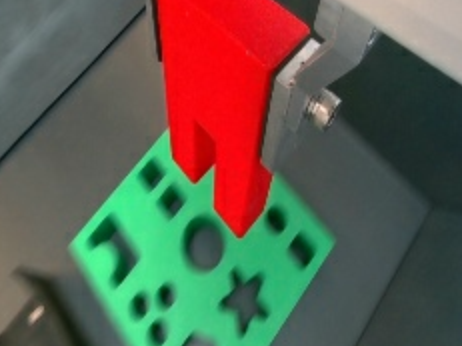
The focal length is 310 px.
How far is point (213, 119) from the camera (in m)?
0.146
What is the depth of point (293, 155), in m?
0.456
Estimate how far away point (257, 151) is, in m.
0.136
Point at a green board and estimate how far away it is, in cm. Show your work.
Pixel: (195, 305)
Edges: (99, 212), (278, 328)
Size in the image = √((278 − 99)² + (328 − 212)²) = 213 px
Physical size ≈ 24.0 cm
Distance from the camera = focal length × physical size ÷ size in the image = 310 × 24.0 ÷ 213 = 34.9 cm
